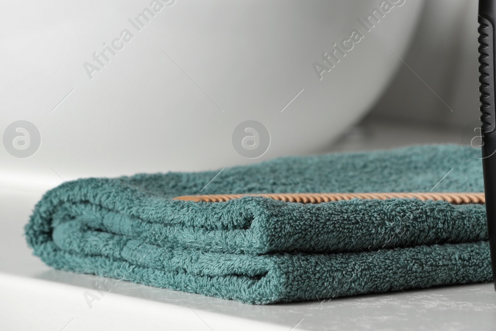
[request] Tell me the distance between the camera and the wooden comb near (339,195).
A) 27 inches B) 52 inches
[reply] A
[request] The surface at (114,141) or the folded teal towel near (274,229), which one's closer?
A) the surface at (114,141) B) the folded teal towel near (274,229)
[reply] B
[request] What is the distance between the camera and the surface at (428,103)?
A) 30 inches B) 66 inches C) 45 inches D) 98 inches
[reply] C
